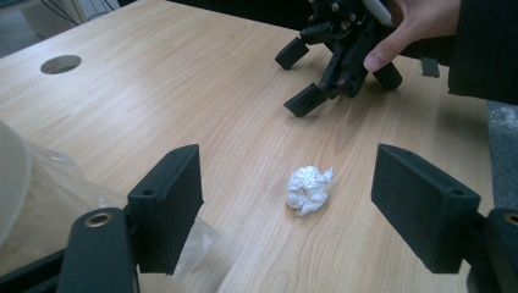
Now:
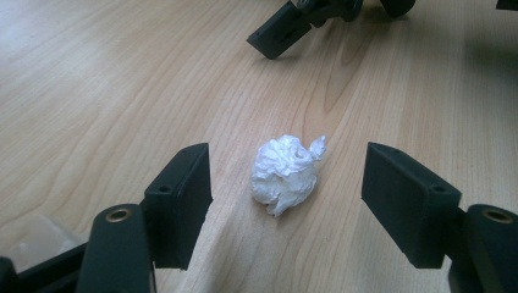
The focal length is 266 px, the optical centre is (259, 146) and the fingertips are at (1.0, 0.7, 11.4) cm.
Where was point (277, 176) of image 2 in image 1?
[303, 189]
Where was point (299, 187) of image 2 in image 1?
[316, 197]
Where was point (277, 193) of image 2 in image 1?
[303, 201]
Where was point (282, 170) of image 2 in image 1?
[307, 185]
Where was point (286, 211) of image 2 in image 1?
[308, 214]
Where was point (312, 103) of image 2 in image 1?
[326, 148]
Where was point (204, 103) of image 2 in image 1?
[254, 144]
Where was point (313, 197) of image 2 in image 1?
[325, 207]
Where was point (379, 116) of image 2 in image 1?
[372, 159]
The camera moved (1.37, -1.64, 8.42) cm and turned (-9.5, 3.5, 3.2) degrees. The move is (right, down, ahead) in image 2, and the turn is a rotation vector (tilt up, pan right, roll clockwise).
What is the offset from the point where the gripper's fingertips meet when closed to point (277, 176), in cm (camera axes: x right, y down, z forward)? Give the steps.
Same point in image 1: (303, 189)
Lens distortion: small
Corrected for the turn = (303, 189) rotated by (9.5, -3.5, -3.2) degrees = (287, 142)
Disparity in y = 142 - 176 = -34 px
Pixels from centre = 142 - 146 = -4 px
Depth = (focal length * move down - pixels from centre * move ahead) / disparity = (266 * (-1.64) - (-4) * 8.42) / (-34) = (-436.24 - (-33.68)) / (-34) = -402.56 / (-34) = 11.8 cm
Right of the camera = (x - centre x) * depth / focal length = (277 - 259) * 11.8 / 266 = 0.8 cm
Down from the camera = (y - centre y) * depth / focal length = (176 - 146) * 11.8 / 266 = 1.3 cm
From the fingertips = (right, down, depth) - fingertips = (0.8, 1.3, 11.8) - (1.0, 0.7, 11.4) = (-0.2, 0.6, 0.4) cm
Between the fingers? yes
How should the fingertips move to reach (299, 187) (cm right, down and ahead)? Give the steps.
Same point in image 1: (316, 197)
Lens distortion: small
Corrected for the turn = (316, 197) rotated by (9.5, -3.5, -3.2) degrees = (300, 149)
Disparity in y = 149 - 187 = -38 px
Pixels from centre = 149 - 146 = 3 px
Depth = (focal length * move down - pixels from centre * move ahead) / disparity = (266 * (-1.64) - 3 * 8.42) / (-38) = (-436.24 - 25.26) / (-38) = -461.5 / (-38) = 12.1 cm
Right of the camera = (x - centre x) * depth / focal length = (299 - 259) * 12.1 / 266 = 1.8 cm
Down from the camera = (y - centre y) * depth / focal length = (187 - 146) * 12.1 / 266 = 1.9 cm
From the fingertips = (right, down, depth) - fingertips = (1.8, 1.9, 12.1) - (1.0, 0.7, 11.4) = (0.8, 1.2, 0.7) cm
Between the fingers? maybe
